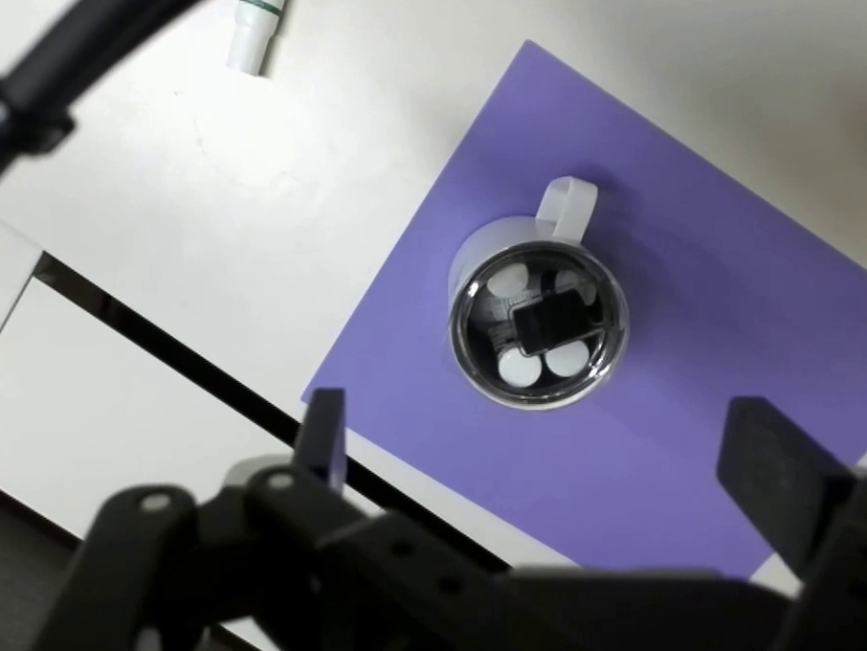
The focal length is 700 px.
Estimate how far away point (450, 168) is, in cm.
41.2
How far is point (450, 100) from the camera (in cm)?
40.0
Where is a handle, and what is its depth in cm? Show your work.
Pixel: (566, 211)
Edge pixels: (555, 239), (577, 178)
Size in the image = sqrt((577 - 555)^2 + (239 - 178)^2) = 65 px
True size: about 2.9 cm
Distance = focal length * true size / size in the image = 700 * 2.9 / 65 = 31.2 cm
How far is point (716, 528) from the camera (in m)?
0.473
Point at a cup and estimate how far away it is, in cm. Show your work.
Pixel: (540, 325)
Edge pixels: (449, 320), (615, 278)
Size in the image = sqrt((615 - 449)^2 + (320 - 278)^2) = 171 px
True size: about 8.1 cm
Distance = focal length * true size / size in the image = 700 * 8.1 / 171 = 33.2 cm
